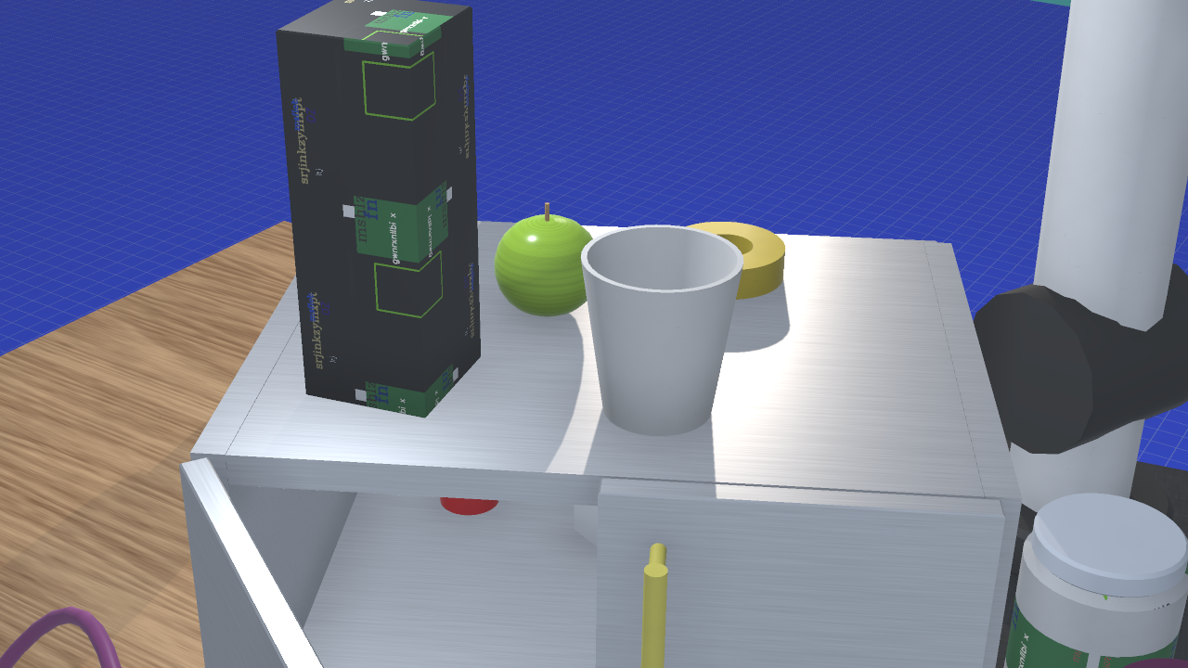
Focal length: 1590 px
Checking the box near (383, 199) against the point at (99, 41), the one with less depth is the box near (383, 199).
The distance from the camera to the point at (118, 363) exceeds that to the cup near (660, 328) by 51 centimeters.
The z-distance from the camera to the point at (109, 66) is 469 centimeters.
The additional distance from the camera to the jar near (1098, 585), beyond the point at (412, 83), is 12 centimeters.
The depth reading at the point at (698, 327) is 75 centimeters.
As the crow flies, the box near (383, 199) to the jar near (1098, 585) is 42 centimeters.
